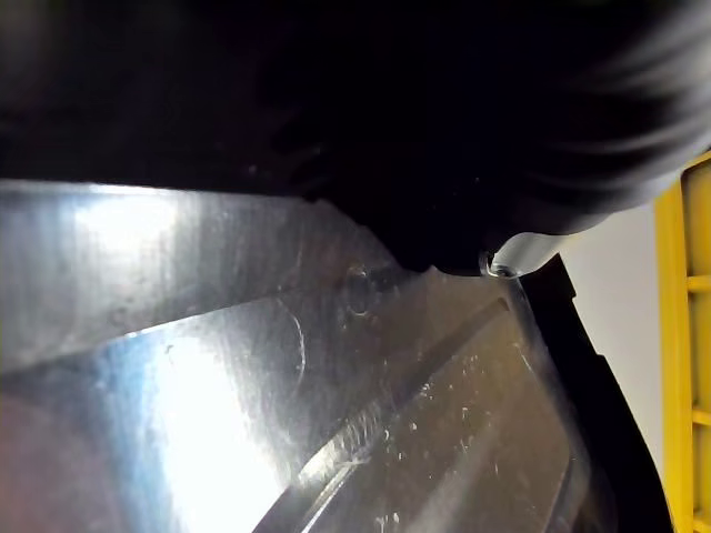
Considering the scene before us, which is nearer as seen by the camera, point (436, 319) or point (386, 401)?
point (386, 401)

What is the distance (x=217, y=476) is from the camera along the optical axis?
2.26 inches

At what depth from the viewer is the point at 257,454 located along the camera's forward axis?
0.063 meters

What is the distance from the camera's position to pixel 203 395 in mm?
57

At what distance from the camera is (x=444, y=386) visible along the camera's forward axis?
0.112 metres

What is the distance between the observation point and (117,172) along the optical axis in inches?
2.00

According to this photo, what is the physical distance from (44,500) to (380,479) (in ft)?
0.216

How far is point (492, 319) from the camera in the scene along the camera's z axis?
14.3 cm

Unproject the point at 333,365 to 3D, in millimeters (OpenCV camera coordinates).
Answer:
(-7, 21, 79)

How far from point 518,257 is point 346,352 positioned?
0.166 feet

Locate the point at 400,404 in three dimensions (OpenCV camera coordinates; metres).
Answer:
(0.011, 0.036, 0.094)

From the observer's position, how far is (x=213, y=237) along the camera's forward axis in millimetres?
61

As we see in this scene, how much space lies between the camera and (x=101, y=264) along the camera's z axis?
1.92 inches

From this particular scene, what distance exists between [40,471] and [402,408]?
7.5 cm

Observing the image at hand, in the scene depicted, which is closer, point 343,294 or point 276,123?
point 276,123

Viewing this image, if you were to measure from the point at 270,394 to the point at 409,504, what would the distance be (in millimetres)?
55

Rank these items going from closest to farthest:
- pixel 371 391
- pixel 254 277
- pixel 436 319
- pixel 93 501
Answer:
pixel 93 501 → pixel 254 277 → pixel 371 391 → pixel 436 319

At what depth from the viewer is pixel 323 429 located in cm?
7.5

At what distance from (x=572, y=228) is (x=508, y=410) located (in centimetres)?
10.0

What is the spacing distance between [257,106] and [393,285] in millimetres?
58

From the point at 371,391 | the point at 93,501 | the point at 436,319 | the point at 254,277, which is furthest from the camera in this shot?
the point at 436,319

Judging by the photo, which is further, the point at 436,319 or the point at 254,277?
the point at 436,319

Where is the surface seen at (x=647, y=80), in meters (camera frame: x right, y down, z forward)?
(0.040, -0.027, 0.046)
